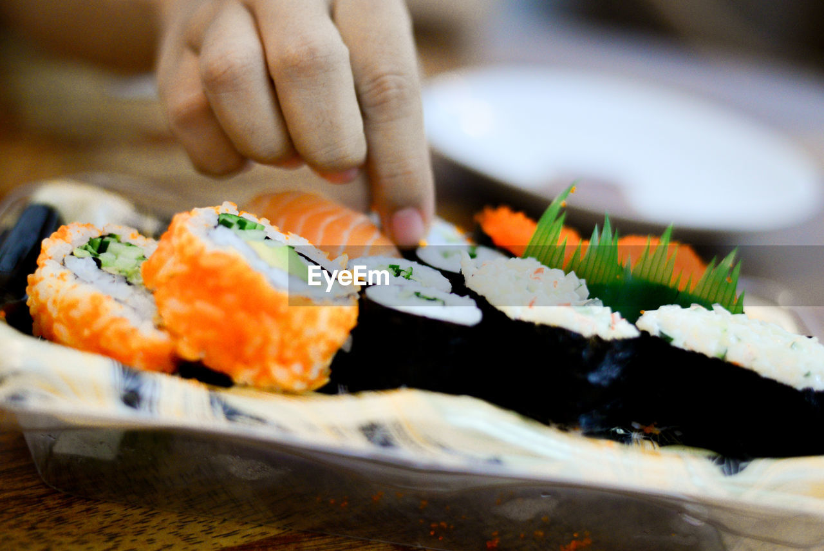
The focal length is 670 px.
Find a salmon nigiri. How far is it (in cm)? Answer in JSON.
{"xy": [324, 223], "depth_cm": 19.9}
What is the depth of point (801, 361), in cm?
14.5
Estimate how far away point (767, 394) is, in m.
0.145
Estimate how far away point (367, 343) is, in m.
0.140
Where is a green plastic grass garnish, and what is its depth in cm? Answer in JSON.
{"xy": [627, 276], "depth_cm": 16.7}
